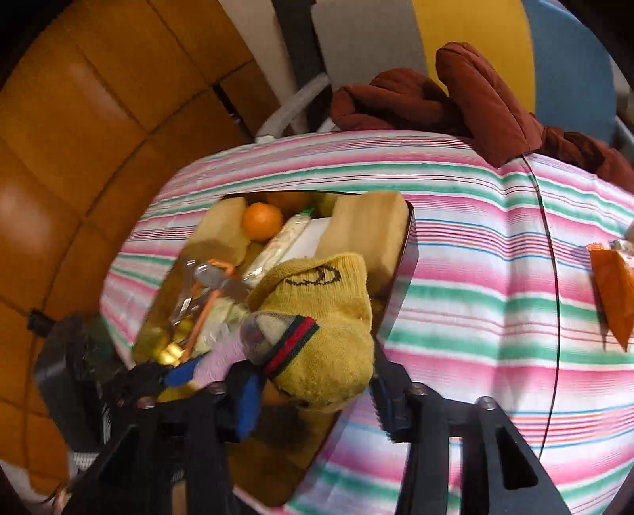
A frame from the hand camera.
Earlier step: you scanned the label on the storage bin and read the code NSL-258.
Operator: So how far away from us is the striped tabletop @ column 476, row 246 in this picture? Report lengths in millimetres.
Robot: 204 mm
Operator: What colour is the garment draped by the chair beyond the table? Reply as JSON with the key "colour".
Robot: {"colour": "reddish brown"}
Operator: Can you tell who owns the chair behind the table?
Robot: No, I can't tell from the photo who owns the chair.
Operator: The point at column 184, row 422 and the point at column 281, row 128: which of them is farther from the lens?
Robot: the point at column 281, row 128
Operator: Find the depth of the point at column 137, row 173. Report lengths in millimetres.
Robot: 619 mm
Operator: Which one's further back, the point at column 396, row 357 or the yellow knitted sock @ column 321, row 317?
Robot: the point at column 396, row 357
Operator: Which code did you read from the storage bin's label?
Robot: NSL-258
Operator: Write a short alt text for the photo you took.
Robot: Gripper over a box of mixed items
